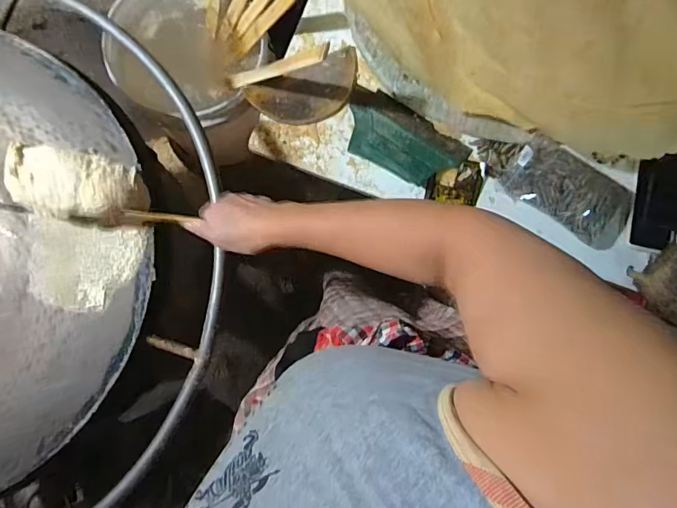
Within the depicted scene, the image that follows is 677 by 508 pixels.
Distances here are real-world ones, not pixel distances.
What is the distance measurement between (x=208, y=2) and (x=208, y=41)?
6.6cm

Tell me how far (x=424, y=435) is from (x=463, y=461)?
0.03 m

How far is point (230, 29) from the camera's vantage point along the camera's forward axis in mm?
861

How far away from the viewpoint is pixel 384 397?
26.8 centimetres

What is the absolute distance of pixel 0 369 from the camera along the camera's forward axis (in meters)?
0.56

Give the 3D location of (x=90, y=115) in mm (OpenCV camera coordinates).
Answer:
(-331, -184, 596)

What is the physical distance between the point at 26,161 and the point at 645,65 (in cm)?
95.8

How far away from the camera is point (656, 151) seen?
73.6cm

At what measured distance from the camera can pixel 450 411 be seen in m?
0.24

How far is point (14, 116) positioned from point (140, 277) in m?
0.28

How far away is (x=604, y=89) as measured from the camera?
0.75m

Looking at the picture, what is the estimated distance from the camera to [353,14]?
2.605ft

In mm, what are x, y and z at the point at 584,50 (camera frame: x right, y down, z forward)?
(426, -353, 776)

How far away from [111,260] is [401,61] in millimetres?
544

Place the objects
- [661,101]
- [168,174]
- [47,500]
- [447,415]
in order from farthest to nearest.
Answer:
[47,500]
[168,174]
[661,101]
[447,415]

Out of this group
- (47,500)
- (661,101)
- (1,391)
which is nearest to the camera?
(1,391)

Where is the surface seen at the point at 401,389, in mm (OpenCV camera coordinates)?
(39, 83, 274)

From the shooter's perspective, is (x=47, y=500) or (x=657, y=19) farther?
(x=47, y=500)

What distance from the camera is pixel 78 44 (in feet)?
3.40

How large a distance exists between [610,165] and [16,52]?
0.95m

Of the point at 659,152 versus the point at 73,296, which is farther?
the point at 659,152

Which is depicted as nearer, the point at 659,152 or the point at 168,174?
the point at 659,152

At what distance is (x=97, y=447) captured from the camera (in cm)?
129.8
